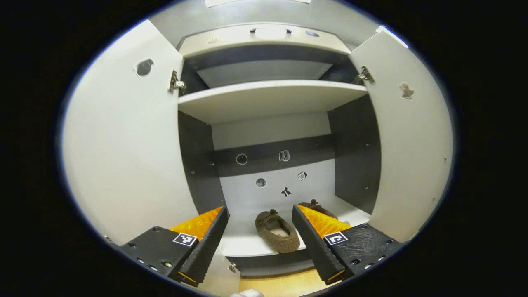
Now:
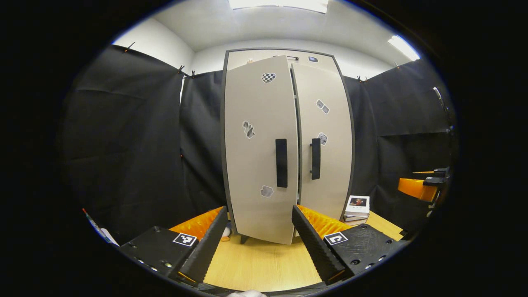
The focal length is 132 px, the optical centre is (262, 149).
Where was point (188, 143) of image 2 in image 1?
hidden
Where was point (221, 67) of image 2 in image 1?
hidden
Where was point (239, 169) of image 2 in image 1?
hidden
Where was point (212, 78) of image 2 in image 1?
hidden
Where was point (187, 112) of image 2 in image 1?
hidden
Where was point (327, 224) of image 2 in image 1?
on the gripper
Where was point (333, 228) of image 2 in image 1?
on the gripper
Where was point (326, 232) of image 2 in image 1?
on the gripper
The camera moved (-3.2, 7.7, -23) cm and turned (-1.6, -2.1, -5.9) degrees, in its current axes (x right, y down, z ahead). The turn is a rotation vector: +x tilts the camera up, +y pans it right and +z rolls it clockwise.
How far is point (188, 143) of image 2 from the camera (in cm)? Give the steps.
Same point in image 1: hidden, so can't triangulate
Estimated depth ~ 90.2 cm
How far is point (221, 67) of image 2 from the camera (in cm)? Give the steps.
Same point in image 1: hidden, so can't triangulate
Estimated depth ~ 90.5 cm
